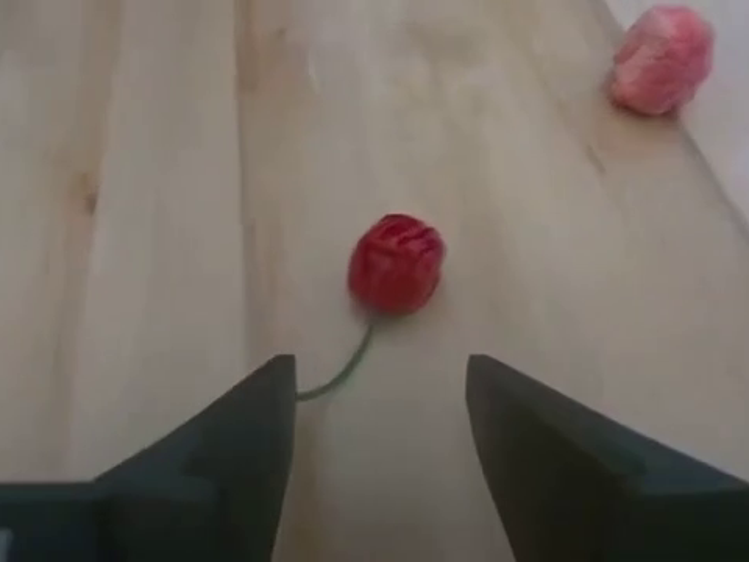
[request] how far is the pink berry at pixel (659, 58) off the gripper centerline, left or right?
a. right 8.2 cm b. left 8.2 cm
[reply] a
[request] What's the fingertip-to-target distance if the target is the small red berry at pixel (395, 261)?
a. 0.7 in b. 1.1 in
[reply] b
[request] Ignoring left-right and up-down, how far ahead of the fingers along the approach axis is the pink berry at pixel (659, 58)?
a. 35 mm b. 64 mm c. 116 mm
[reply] b
